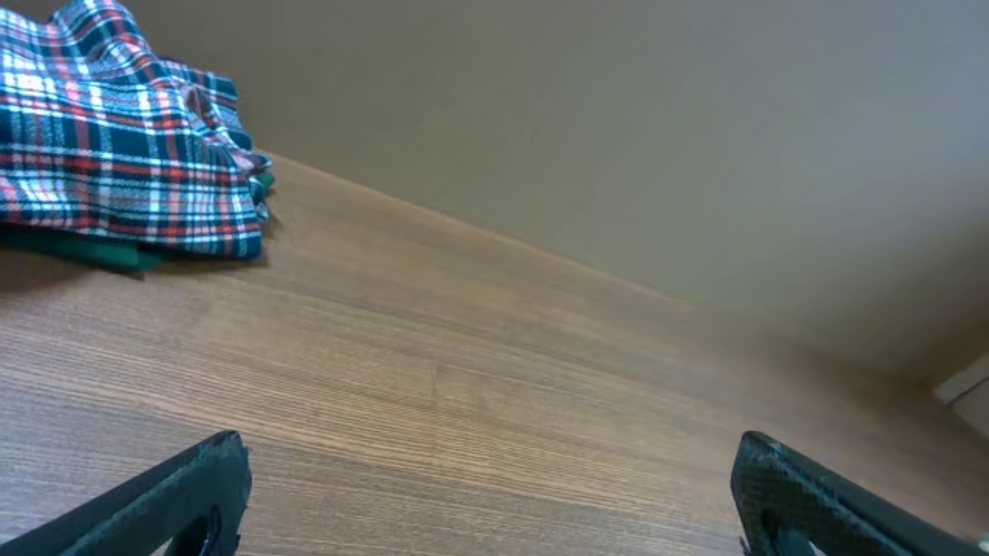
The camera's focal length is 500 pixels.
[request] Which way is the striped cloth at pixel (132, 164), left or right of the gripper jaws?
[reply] left
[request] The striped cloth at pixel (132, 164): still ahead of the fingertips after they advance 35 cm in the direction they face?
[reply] No.
